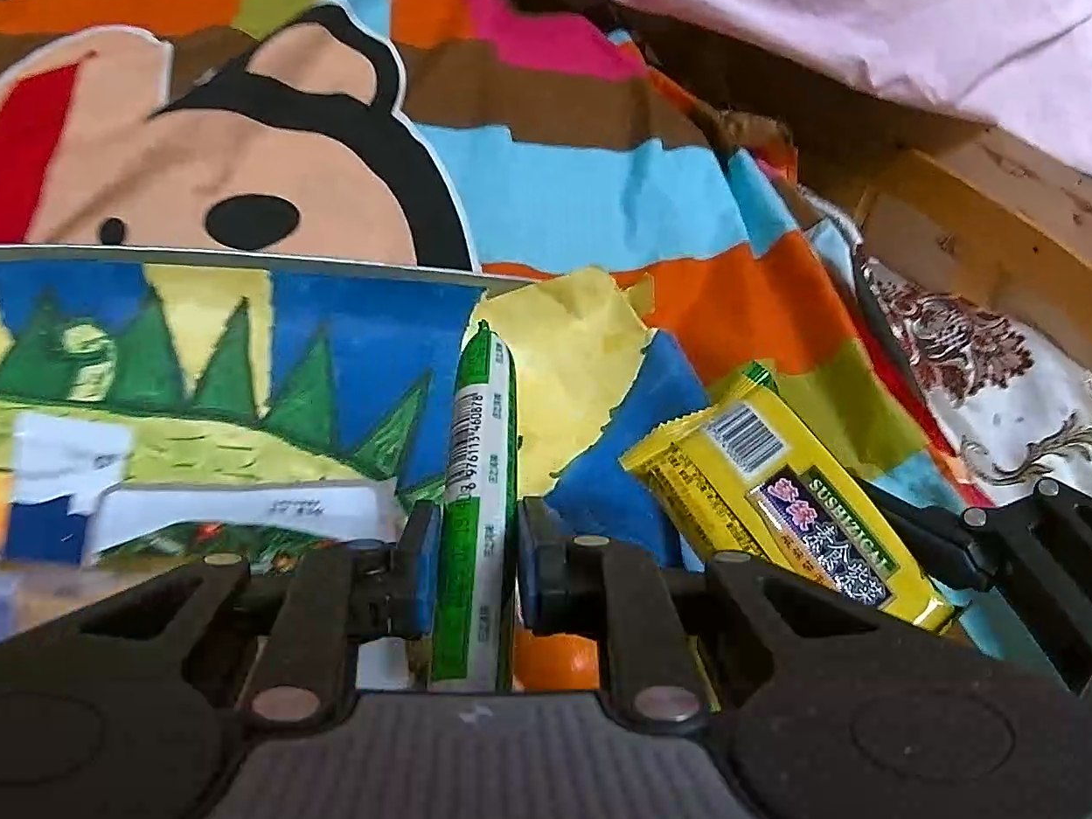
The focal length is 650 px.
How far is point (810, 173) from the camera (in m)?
0.64
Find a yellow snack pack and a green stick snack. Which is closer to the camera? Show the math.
Yellow snack pack: pixel (737, 471), depth: about 17.6 cm
Green stick snack: pixel (480, 483), depth: about 14.3 cm
Comparison: 14.3 < 17.6
Closer: green stick snack
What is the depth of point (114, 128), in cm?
25.2
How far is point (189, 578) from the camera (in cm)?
8.5
